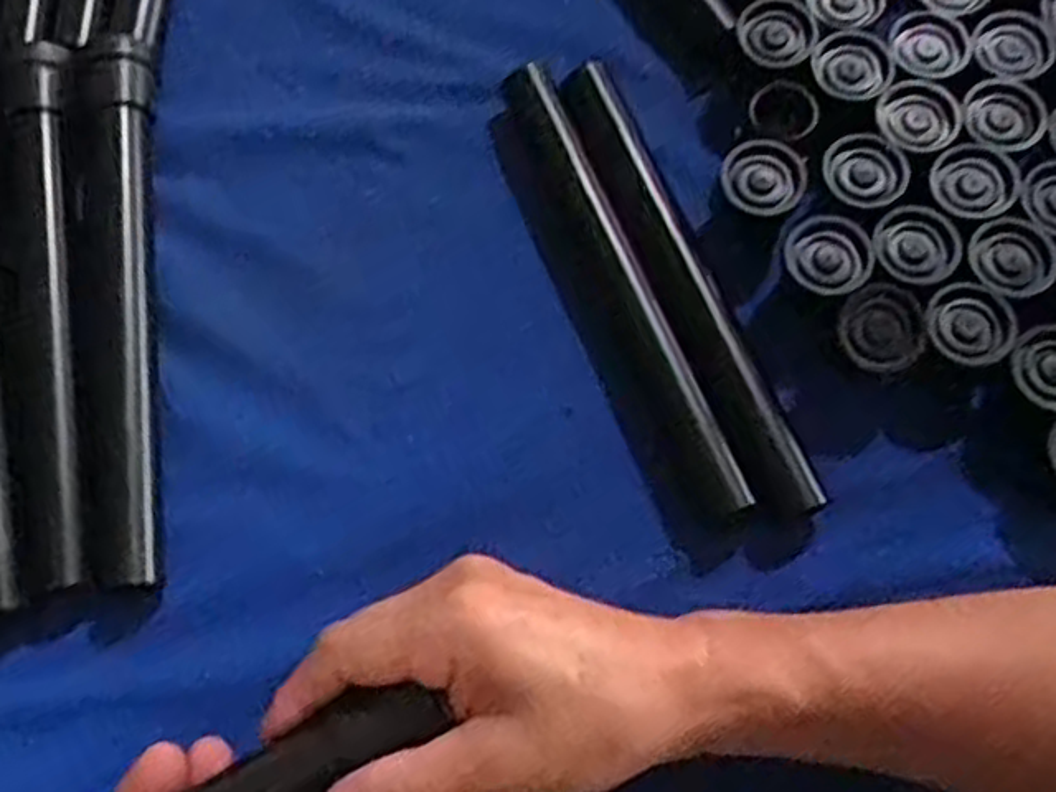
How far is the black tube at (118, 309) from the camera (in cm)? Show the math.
Edges: (111, 37), (115, 588)
Physical span ≈ 23.3 cm
Span in the image = √((115 − 111)² + (588 − 37)²) = 551 px
Focal length ≈ 1070 px
Depth = focal length × physical span / span in the image = 1070 × 23.3 / 551 = 45.2 cm
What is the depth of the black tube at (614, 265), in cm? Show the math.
Edges: (509, 75), (724, 520)
Physical span ≈ 21.0 cm
Span in the image = √((724 − 509)² + (520 − 75)²) = 494 px
Depth = focal length × physical span / span in the image = 1070 × 21.0 / 494 = 45.5 cm
